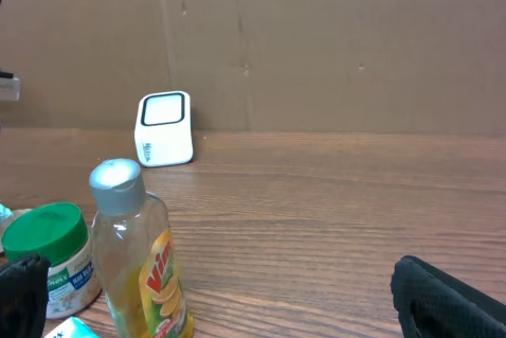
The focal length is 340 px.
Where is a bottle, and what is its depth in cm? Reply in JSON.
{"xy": [131, 238], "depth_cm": 21.2}
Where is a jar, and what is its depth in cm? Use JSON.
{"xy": [47, 232], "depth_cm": 29.0}
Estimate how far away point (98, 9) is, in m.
0.643
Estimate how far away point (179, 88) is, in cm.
66.6
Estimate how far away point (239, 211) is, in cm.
42.8
